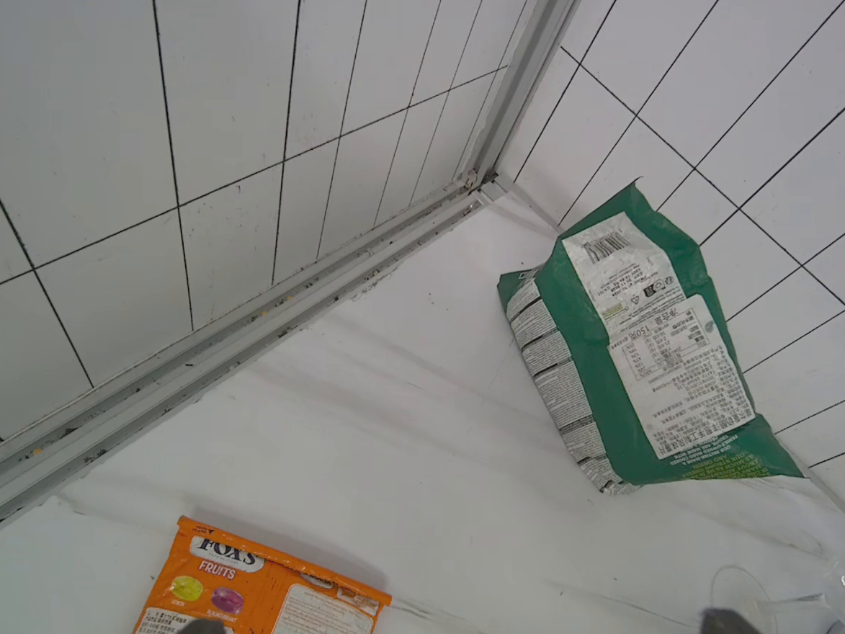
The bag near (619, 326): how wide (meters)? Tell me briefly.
0.147 m
